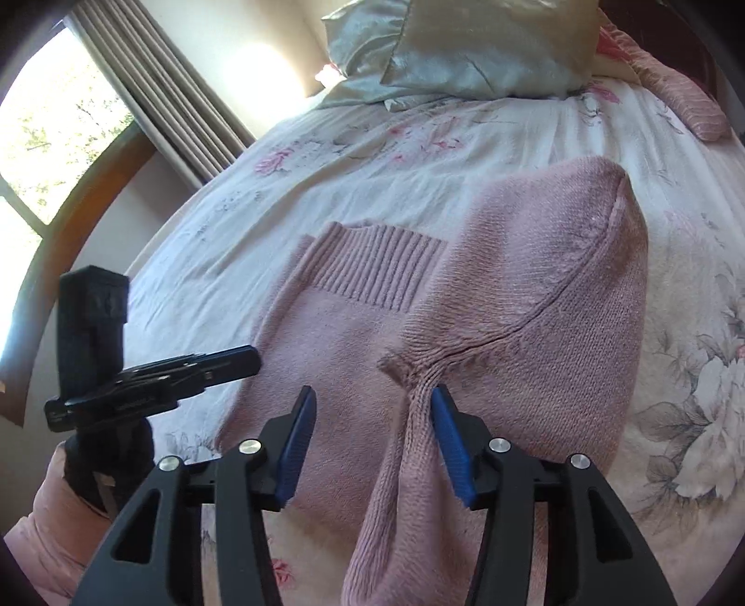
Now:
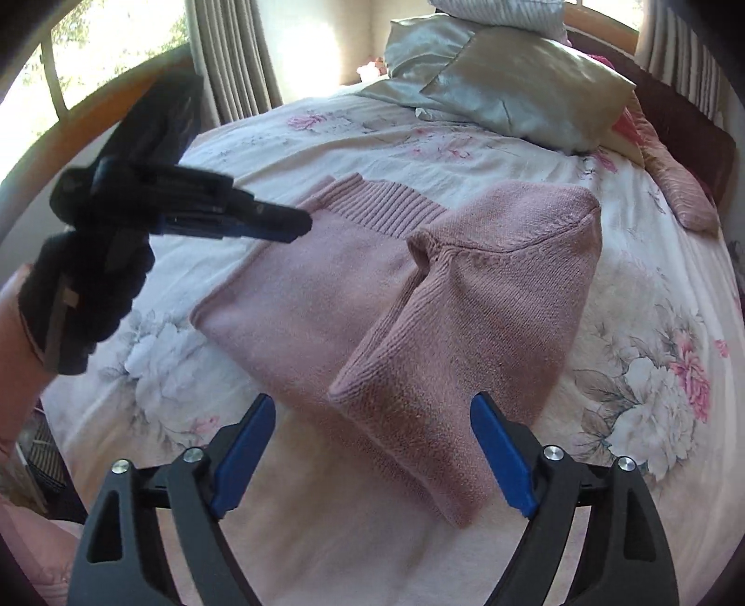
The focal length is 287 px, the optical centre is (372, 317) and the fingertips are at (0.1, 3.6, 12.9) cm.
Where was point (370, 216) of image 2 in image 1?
[362, 284]
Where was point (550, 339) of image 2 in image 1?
[590, 442]
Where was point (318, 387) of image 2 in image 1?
[351, 519]
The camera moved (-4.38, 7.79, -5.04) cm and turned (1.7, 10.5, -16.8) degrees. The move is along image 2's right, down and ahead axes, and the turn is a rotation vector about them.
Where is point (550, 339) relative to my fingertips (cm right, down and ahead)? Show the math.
Same point in image 1: (590, 442)
Lens distortion: too large to triangulate
Estimated depth ≈ 16.2 cm
Right of the camera ≈ 11.7 cm
Down from the camera ≈ 1.4 cm
From the fingertips = (right, down, depth) - fingertips = (11.7, 1.4, 16.2) - (0.1, 3.6, 12.9) = (11.6, -2.2, 3.3) cm
Between the fingers? no
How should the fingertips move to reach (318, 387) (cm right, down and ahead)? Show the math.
Same point in image 1: (351, 519)
Lens distortion: too large to triangulate
Estimated depth ≈ 20.0 cm
Right of the camera ≈ -3.9 cm
Down from the camera ≈ 5.0 cm
From the fingertips = (right, down, depth) - fingertips = (-3.9, 5.0, 20.0) - (0.1, 3.6, 12.9) = (-4.0, 1.4, 7.1) cm
Between the fingers? no
